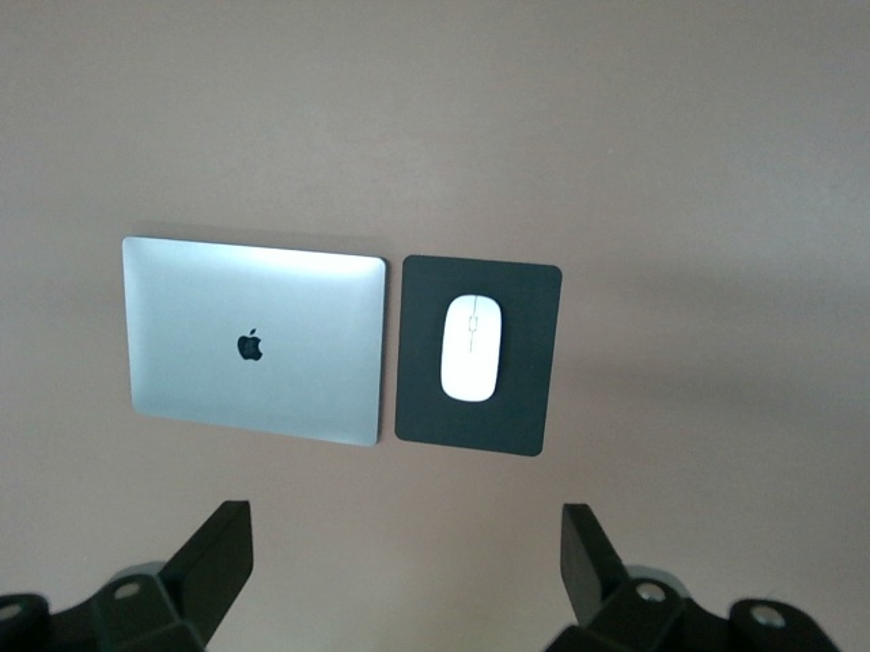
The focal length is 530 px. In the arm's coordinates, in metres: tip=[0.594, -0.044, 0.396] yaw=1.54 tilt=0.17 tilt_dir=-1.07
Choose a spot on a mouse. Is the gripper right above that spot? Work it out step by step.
Mouse: pixel (472, 348)
Spot straight below the gripper: (484, 327)
Offset right in the picture: about -0.012 m
Offset up in the picture: about -0.021 m
Picture right, in the arm's axes = (cos(yaw), sin(yaw)) = (cos(1.54), sin(1.54)) = (0.031, 1.000)
Picture up, in the arm's axes = (-sin(yaw), cos(yaw)) = (-1.000, 0.031)
Move = offset right * picture right + offset up * picture up = -0.012 * (0.031, 1.000) + (-0.021) * (-1.000, 0.031) = (0.021, -0.013) m
Goal = tip + move = (0.594, -0.044) + (0.021, -0.013) = (0.615, -0.057) m
Length of the move = sqrt(0.021^2 + (-0.013)^2) = 0.025 m
Lined up (within 0.02 m)? 0.025 >= 0.02, so no
